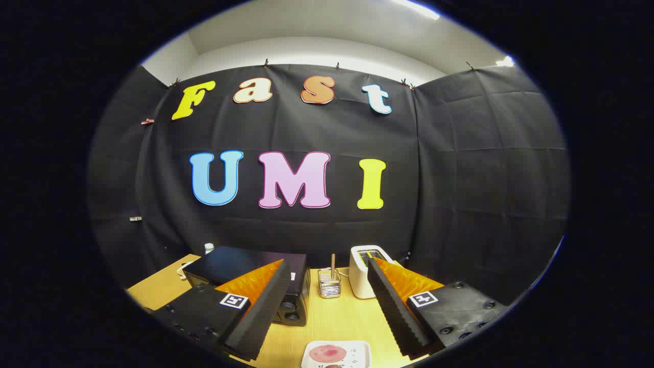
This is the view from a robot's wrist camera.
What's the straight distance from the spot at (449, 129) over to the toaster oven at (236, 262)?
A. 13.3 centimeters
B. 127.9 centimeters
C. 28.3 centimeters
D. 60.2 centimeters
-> B. 127.9 centimeters
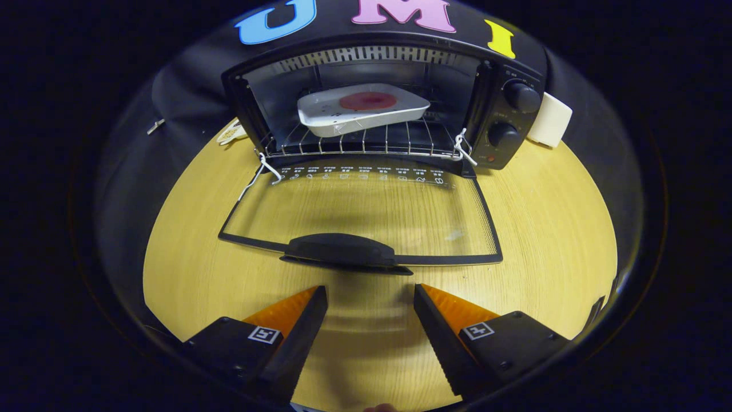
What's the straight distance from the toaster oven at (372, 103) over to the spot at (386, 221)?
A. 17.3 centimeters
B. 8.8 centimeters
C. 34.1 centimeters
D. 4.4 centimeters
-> A. 17.3 centimeters
